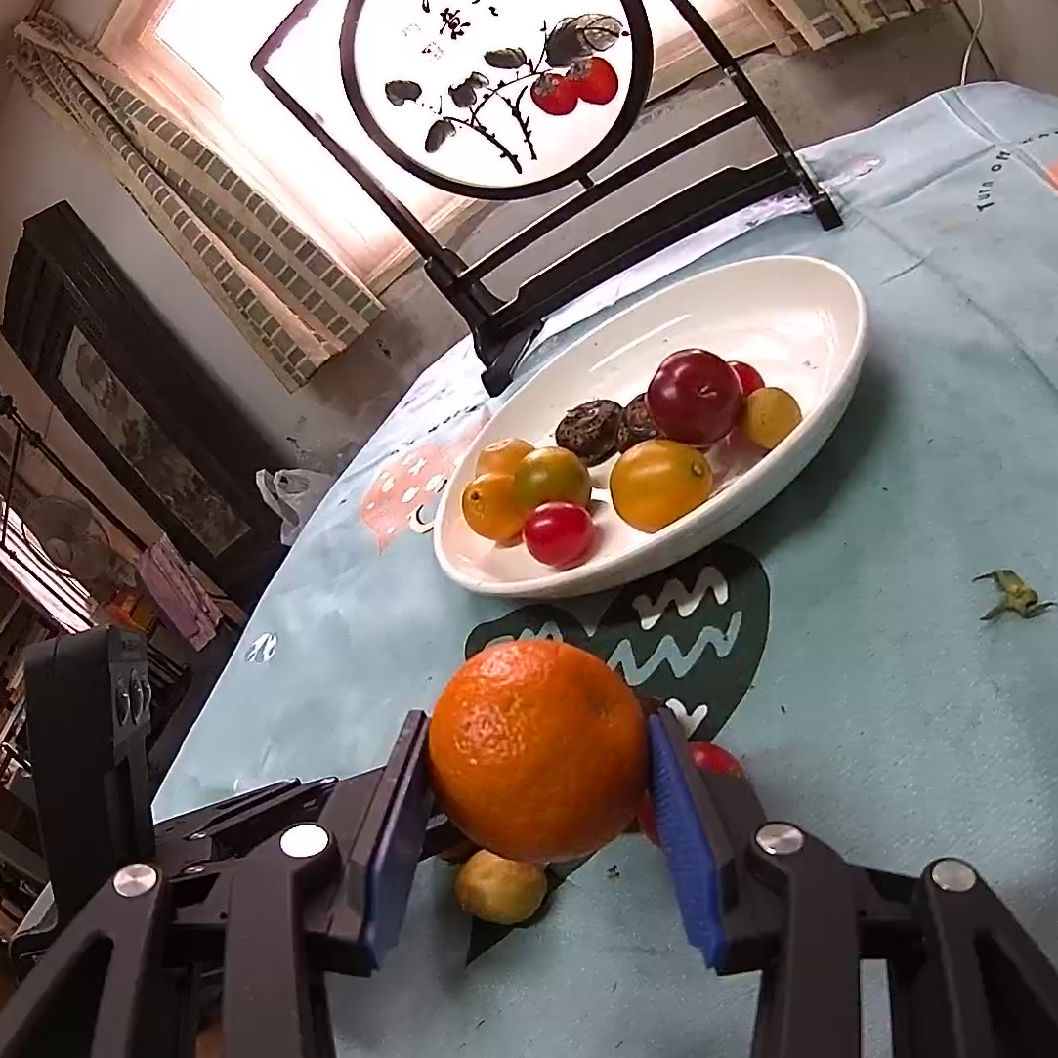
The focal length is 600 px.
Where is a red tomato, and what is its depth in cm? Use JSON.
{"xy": [561, 533], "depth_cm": 26.1}
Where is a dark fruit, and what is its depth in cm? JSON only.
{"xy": [588, 428], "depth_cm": 31.3}
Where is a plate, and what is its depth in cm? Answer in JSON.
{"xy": [788, 313], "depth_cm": 28.8}
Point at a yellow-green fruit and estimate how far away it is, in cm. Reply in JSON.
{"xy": [501, 891], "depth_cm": 16.3}
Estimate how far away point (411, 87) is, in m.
0.418
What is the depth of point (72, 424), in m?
1.545
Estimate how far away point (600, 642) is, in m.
0.240
